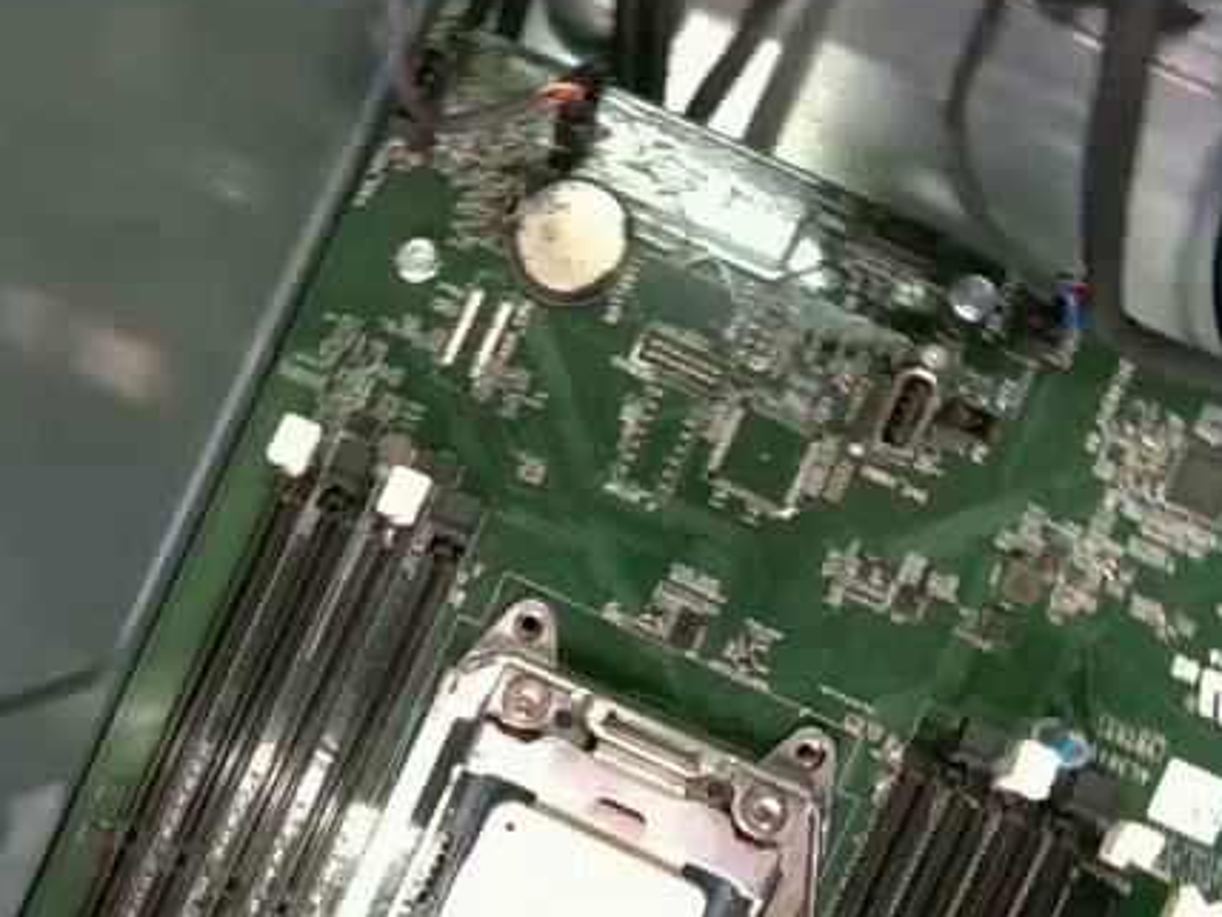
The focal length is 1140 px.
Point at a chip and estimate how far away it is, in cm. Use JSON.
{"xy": [1206, 481], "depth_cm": 20.3}
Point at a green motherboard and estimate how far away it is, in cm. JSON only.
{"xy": [817, 469], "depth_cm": 20.5}
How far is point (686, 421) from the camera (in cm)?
20.6
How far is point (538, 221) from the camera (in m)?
0.201
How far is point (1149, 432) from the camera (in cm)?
20.3
